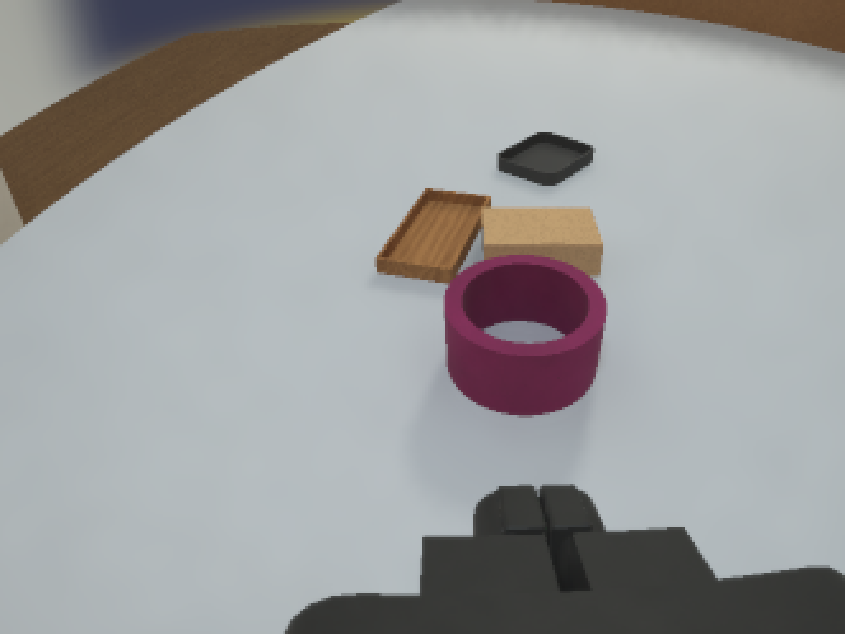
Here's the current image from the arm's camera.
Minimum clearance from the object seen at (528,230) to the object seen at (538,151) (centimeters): 9.2 centimeters
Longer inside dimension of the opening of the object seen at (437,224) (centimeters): 11.2 centimeters
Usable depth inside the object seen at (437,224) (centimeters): 1.1 centimeters
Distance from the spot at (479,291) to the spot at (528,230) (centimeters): 9.1 centimeters
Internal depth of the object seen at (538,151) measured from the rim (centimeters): 1.2 centimeters
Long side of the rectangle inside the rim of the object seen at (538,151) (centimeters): 8.6 centimeters
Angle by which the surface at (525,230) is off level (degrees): 1°
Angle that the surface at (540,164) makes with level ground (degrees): 6°
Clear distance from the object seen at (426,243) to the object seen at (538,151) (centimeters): 6.7 centimeters
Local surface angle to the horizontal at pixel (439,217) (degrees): 0°
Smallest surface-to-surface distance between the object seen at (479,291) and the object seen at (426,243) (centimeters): 4.5 centimeters
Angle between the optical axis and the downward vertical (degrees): 51°
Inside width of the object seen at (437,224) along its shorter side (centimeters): 5.5 centimeters
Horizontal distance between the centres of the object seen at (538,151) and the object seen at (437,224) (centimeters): 17.9 centimeters
